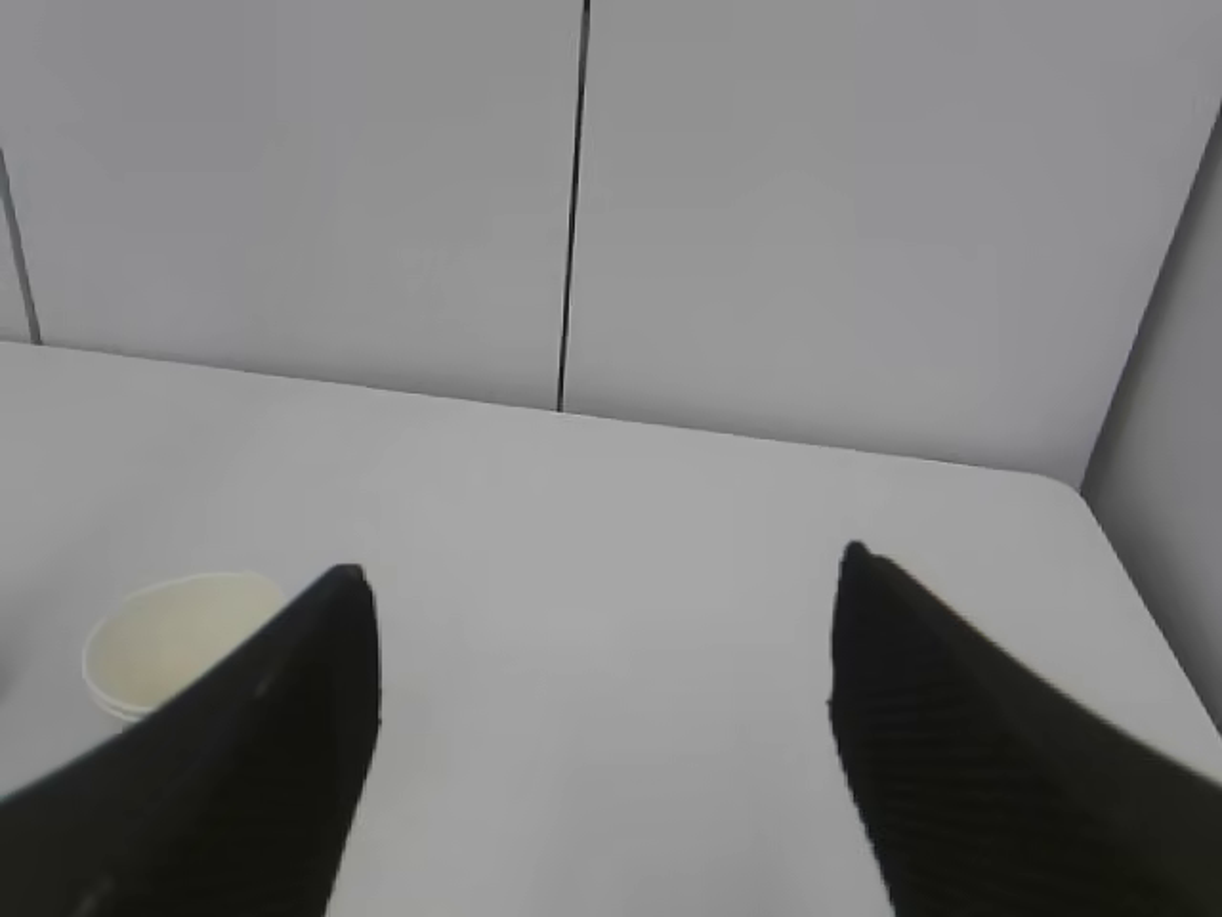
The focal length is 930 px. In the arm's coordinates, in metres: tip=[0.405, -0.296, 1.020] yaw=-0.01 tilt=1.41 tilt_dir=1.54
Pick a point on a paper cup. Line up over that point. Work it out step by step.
Paper cup: at (170, 640)
Spot straight below the gripper: below the picture
Error right in the picture ≈ -0.144 m
Error up in the picture ≈ 0.179 m
Picture right, in the arm's axes = (cos(yaw), sin(yaw)) = (cos(-0.01), sin(-0.01)) = (1.000, -0.010)
Picture up, in the arm's axes = (-sin(yaw), cos(yaw)) = (0.010, 1.000)
Move = error right × picture right + error up × picture up = -0.144 × (1.000, -0.010) + 0.179 × (0.010, 1.000) = (-0.142, 0.180) m
New position = tip + move = (0.405, -0.296) + (-0.142, 0.180) = (0.263, -0.116) m
Length of the move = √((-0.142)² + 0.180²) = 0.229 m
Lined up before the move (within 0.02 m)? 0.229 ≥ 0.02, so no
